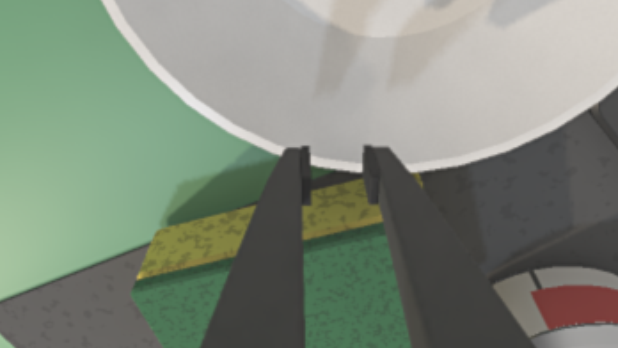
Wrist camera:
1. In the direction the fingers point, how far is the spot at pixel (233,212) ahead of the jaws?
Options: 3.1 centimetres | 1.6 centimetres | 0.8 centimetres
3.1 centimetres
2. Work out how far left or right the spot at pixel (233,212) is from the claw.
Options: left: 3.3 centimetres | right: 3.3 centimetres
left: 3.3 centimetres
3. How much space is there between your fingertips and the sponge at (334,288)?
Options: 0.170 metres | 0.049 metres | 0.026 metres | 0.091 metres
0.049 metres
